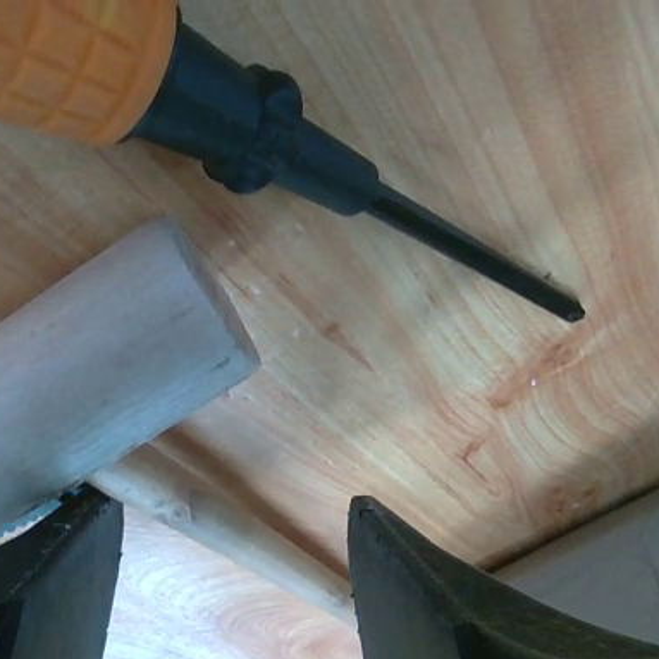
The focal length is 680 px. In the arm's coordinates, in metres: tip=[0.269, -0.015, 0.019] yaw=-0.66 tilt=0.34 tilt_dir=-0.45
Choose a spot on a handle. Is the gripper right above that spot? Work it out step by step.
Handle: at (145, 480)
Where the gripper would land: (213, 457)
Error right in the picture ≈ -0.018 m
Error up in the picture ≈ 0.012 m, after correcting for the viewing angle (in raw pixels, the point is below the landing spot)
Picture right, in the arm's axes = (cos(yaw), sin(yaw)) = (cos(-0.66), sin(-0.66)) = (0.790, -0.613)
Picture up, in the arm's axes = (-sin(yaw), cos(yaw)) = (0.613, 0.790)
Move = error right * picture right + error up * picture up = -0.018 * (0.790, -0.613) + 0.012 * (0.613, 0.790) = (-0.007, 0.021) m
Goal = tip + move = (0.269, -0.015) + (-0.007, 0.021) = (0.262, 0.006) m
Distance to move = sqrt((-0.007)^2 + 0.021^2) = 0.022 m
Lined up (within 0.02 m)? 0.022 >= 0.02, so no
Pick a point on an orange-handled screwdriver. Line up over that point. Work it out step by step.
Orange-handled screwdriver: at (83, 69)
Where the gripper would land: (213, 457)
Error right in the picture ≈ -0.020 m
Error up in the picture ≈ 0.096 m
Picture right, in the arm's axes = (cos(yaw), sin(yaw)) = (cos(-0.66), sin(-0.66)) = (0.790, -0.613)
Picture up, in the arm's axes = (-sin(yaw), cos(yaw)) = (0.613, 0.790)
Move = error right * picture right + error up * picture up = -0.020 * (0.790, -0.613) + 0.096 * (0.613, 0.790) = (0.043, 0.088) m
Goal = tip + move = (0.269, -0.015) + (0.043, 0.088) = (0.312, 0.073) m
Distance to move = sqrt(0.043^2 + 0.088^2) = 0.098 m
Lined up before moving (within 0.02 m)? 0.098 >= 0.02, so no
